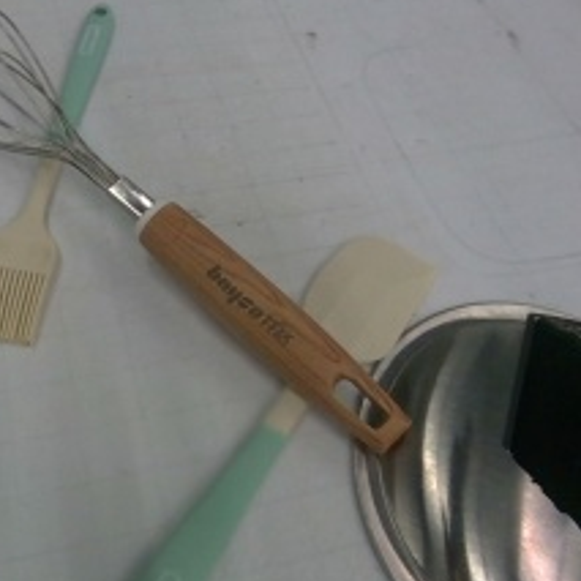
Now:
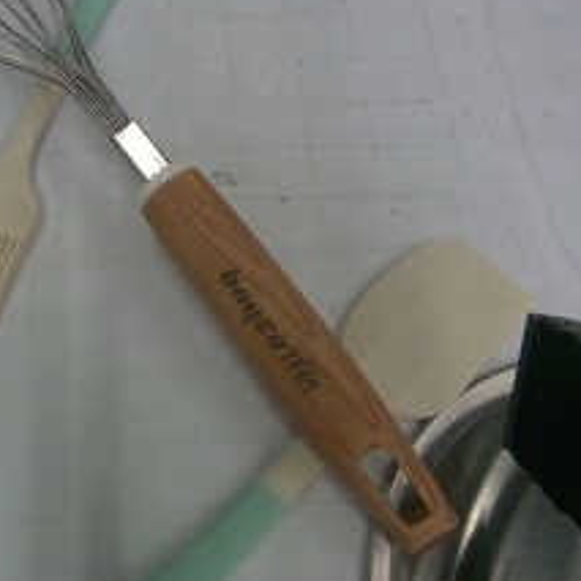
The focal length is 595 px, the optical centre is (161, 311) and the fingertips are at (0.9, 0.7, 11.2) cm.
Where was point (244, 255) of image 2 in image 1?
[221, 256]
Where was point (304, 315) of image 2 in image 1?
[272, 291]
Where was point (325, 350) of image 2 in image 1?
[293, 313]
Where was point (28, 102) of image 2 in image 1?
[35, 177]
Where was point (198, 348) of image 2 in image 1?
[196, 337]
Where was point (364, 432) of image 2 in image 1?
[330, 366]
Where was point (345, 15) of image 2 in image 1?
[260, 90]
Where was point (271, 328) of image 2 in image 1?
[250, 303]
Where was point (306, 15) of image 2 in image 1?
[232, 93]
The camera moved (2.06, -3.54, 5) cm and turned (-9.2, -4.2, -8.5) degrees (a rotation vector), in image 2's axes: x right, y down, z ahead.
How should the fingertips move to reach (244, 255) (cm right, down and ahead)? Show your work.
Same point in image 1: (221, 256)
Lens distortion: small
Corrected for the turn = (221, 256) rotated by (9.2, 4.2, 8.5) degrees = (283, 170)
Disparity in y = 170 - 255 = -85 px
Pixels from centre = 170 - 311 = -141 px
Depth = (focal length * move down - pixels from centre * move ahead) / disparity = (595 * (-3.54) - (-141) * 5) / (-85) = (-2106.3 - (-705)) / (-85) = -1401.3 / (-85) = 16.5 cm
Right of the camera = (x - centre x) * depth / focal length = (244 - 161) * 16.5 / 595 = 2.3 cm
Down from the camera = (y - centre y) * depth / focal length = (255 - 311) * 16.5 / 595 = -1.6 cm
From the fingertips = (right, down, depth) - fingertips = (2.3, -1.6, 16.5) - (0.9, 0.7, 11.2) = (1.4, -2.3, 5.3) cm
Is that point where the fingertips would close? no
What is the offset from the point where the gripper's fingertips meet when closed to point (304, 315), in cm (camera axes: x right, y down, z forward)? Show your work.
Same point in image 1: (272, 291)
Lens distortion: small
Corrected for the turn = (272, 291) rotated by (9.2, 4.2, 8.5) degrees = (329, 214)
Disparity in y = 214 - 315 = -101 px
Pixels from centre = 214 - 311 = -97 px
Depth = (focal length * move down - pixels from centre * move ahead) / disparity = (595 * (-3.54) - (-97) * 5) / (-101) = (-2106.3 - (-485)) / (-101) = -1621.3 / (-101) = 16.1 cm
Right of the camera = (x - centre x) * depth / focal length = (304 - 161) * 16.1 / 595 = 3.9 cm
Down from the camera = (y - centre y) * depth / focal length = (315 - 311) * 16.1 / 595 = 0.1 cm
From the fingertips = (right, down, depth) - fingertips = (3.9, 0.1, 16.1) - (0.9, 0.7, 11.2) = (3.0, -0.6, 4.9) cm
Is that point where the fingertips would close? no
